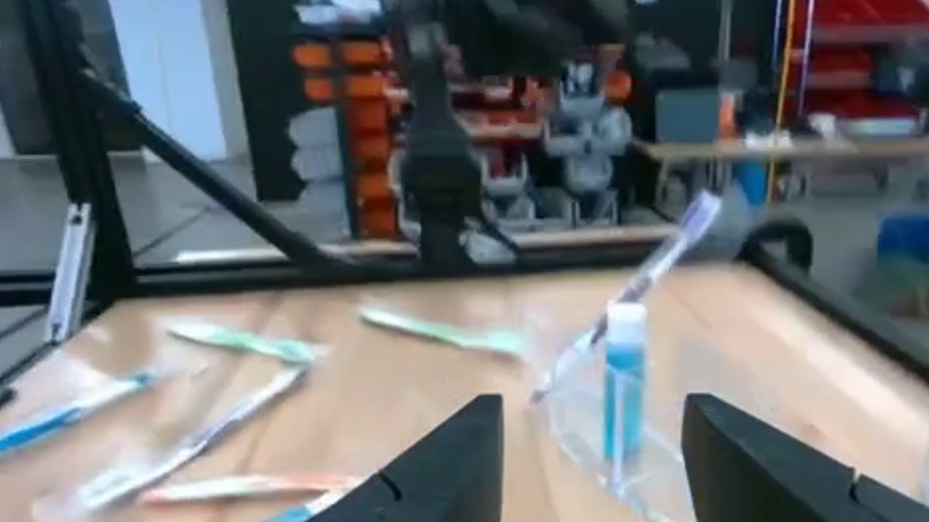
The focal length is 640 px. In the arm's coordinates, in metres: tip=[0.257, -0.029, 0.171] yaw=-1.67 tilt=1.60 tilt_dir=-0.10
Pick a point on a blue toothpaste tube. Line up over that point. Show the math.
Blue toothpaste tube: pixel (626, 395)
Going straight down, the gripper lands: below the picture
Gap right in the picture ≈ 0.038 m
Gap up in the picture ≈ 0.230 m
Picture right, in the arm's axes = (cos(yaw), sin(yaw)) = (cos(-1.67), sin(-1.67)) = (-0.099, -0.995)
Picture up, in the arm's axes = (-sin(yaw), cos(yaw)) = (0.995, -0.099)
Move = gap right × picture right + gap up × picture up = 0.038 × (-0.099, -0.995) + 0.230 × (0.995, -0.099) = (0.225, -0.061) m
Target = tip + move = (0.257, -0.029) + (0.225, -0.061) = (0.482, -0.090) m
Distance to move = √(0.225² + (-0.061)²) = 0.233 m
Already lined up (within 0.02 m)? 0.233 ≥ 0.02, so no
